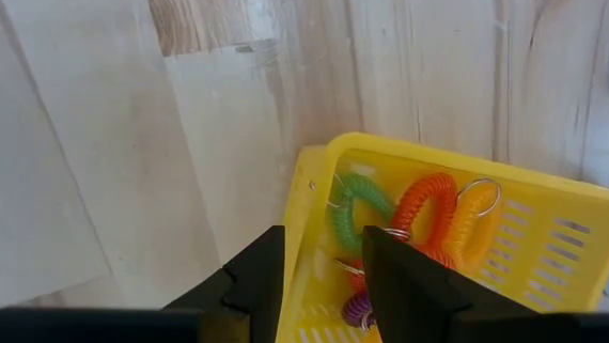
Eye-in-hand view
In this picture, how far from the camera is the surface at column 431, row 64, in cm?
17 cm
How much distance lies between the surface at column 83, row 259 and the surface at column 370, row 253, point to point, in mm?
116 mm
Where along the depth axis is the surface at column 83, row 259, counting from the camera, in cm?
14 cm
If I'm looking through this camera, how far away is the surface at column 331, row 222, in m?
0.16 m
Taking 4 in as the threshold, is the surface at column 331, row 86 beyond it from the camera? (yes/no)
Yes
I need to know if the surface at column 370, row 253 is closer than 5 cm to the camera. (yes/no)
No
